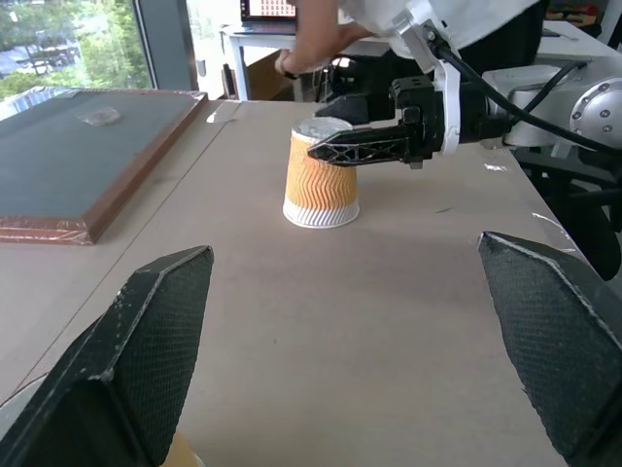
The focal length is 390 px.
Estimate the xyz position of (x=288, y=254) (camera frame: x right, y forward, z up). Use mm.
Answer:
(-20, 327, -16)

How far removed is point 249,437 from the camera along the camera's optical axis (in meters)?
0.202

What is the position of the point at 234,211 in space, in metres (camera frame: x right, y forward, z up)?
(-0.077, 0.381, 0.024)

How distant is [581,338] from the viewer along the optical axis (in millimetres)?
64

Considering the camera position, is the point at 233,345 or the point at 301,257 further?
the point at 301,257

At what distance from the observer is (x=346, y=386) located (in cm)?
22.6

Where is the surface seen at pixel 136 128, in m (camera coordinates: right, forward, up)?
(-0.235, 0.508, 0.143)

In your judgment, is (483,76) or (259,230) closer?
(483,76)

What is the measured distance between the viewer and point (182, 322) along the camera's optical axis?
79 millimetres

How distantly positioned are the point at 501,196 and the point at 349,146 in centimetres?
21.2

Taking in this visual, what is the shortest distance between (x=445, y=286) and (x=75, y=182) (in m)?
0.377

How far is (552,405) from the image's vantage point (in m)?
0.072

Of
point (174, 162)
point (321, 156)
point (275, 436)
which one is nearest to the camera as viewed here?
point (275, 436)

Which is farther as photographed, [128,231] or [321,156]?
[128,231]

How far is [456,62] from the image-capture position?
0.237 m

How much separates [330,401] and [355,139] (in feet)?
0.575

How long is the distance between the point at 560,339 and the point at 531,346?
0.010 meters

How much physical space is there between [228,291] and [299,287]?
0.178 feet

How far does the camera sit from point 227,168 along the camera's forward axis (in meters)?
0.454

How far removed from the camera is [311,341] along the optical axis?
25.4cm

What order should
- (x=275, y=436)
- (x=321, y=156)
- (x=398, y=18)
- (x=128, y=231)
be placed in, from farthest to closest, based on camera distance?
(x=128, y=231)
(x=321, y=156)
(x=398, y=18)
(x=275, y=436)

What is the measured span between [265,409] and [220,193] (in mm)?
252

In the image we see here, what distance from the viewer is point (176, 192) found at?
1.349ft
